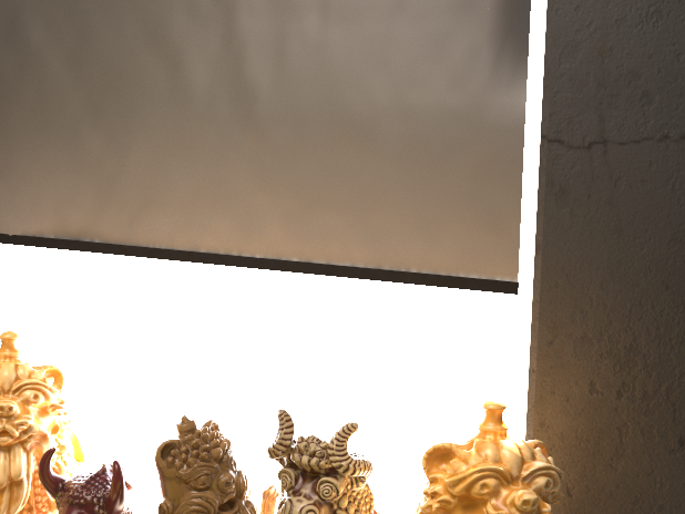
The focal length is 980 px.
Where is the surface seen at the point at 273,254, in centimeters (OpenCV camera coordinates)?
(-18, -1, 259)

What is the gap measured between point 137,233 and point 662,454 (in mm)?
1456

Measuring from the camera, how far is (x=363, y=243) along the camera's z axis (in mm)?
2505

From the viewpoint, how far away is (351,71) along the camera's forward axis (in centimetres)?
248

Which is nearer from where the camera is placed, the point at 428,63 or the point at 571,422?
the point at 571,422

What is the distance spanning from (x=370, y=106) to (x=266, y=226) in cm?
42

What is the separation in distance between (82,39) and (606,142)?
59.6 inches

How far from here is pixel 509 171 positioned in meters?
2.36

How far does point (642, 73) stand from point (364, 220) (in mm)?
785

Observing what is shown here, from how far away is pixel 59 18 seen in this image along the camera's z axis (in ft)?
9.07

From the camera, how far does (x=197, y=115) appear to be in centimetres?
263

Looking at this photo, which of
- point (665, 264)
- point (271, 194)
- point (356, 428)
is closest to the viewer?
point (356, 428)

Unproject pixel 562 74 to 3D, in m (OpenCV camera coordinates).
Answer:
(0.47, -0.39, 2.10)

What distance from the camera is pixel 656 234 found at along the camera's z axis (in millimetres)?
2057

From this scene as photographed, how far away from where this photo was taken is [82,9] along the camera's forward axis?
274 cm

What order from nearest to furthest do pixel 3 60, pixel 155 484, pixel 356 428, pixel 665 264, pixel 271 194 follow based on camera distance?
pixel 356 428, pixel 665 264, pixel 271 194, pixel 3 60, pixel 155 484

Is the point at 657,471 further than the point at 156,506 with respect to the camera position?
No

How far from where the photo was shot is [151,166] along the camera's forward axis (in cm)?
270

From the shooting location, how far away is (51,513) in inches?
87.0

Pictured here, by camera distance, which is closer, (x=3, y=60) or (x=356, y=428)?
(x=356, y=428)

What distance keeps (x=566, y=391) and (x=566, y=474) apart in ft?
0.57

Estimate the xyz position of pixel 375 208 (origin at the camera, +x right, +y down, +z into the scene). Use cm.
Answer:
(8, -12, 249)

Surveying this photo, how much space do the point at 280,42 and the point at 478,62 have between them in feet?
1.74
